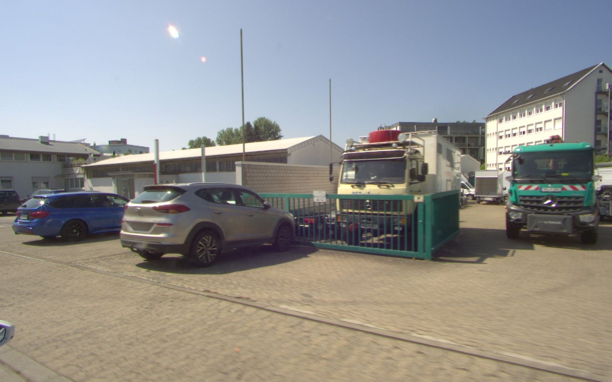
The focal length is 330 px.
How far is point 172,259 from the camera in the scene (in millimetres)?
7344

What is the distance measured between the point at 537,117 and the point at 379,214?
64646 mm

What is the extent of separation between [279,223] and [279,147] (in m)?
14.3

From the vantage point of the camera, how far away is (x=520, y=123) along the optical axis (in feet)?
205

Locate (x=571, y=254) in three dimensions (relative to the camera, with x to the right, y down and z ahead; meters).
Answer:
(7.52, 1.71, 9.31)

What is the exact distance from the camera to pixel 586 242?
34.7ft

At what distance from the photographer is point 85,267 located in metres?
6.43

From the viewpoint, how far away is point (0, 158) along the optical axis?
33.5 m

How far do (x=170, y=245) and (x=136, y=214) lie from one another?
98 cm

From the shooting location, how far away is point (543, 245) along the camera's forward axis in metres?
10.8

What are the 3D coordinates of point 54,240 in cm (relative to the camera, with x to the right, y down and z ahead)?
(-756, 143, 1004)

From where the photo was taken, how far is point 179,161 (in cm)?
2748

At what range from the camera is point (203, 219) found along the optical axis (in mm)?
6384

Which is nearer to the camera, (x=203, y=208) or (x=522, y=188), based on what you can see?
(x=203, y=208)

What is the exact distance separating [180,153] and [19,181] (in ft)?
64.1

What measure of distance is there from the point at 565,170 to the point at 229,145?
23983 millimetres

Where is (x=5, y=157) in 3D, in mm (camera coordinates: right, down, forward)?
(-30358, -3302, 33884)

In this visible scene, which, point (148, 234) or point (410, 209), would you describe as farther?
point (410, 209)

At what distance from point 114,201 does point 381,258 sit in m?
10.1

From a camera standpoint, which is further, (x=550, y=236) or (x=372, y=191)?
(x=550, y=236)

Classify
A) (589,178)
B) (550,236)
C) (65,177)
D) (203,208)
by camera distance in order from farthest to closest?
(65,177)
(550,236)
(589,178)
(203,208)

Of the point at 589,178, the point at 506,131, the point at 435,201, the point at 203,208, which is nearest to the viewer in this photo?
the point at 203,208

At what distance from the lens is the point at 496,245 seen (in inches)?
424
